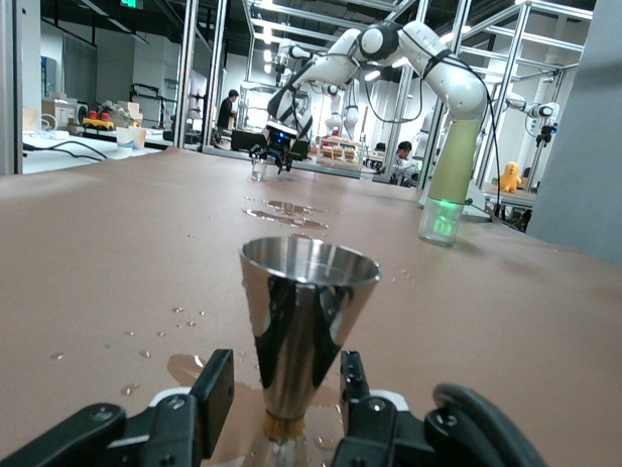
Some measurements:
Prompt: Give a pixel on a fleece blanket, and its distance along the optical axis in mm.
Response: This image doesn't seem to have a fleece blanket in it.

Prompt: Locate a puddle with one point.
Response: (187, 369)

